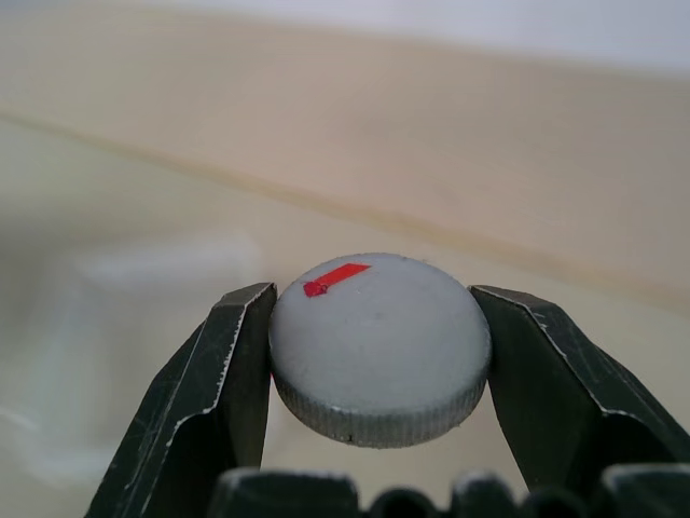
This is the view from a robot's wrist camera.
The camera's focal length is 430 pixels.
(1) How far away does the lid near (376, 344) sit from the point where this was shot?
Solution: approximately 3 in
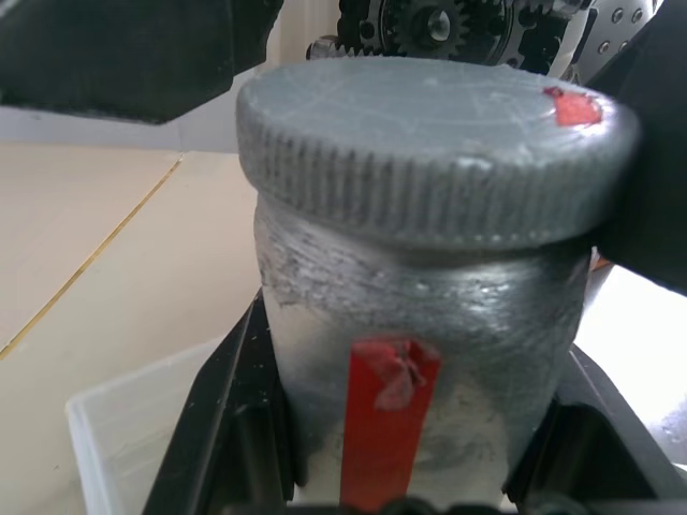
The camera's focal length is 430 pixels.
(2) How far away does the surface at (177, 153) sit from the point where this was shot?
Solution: approximately 24 in
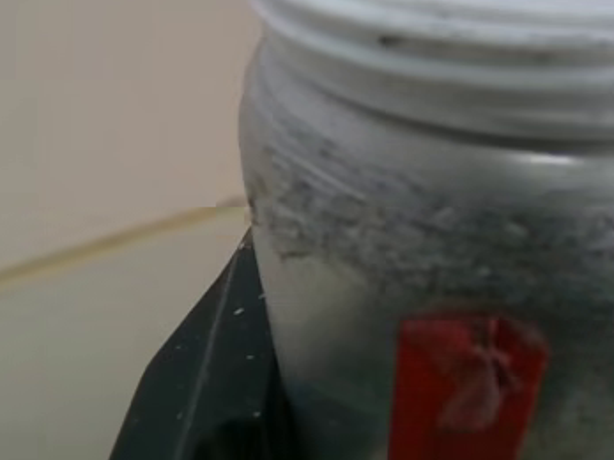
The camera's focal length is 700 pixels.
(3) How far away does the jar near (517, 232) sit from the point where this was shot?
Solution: approximately 2 in
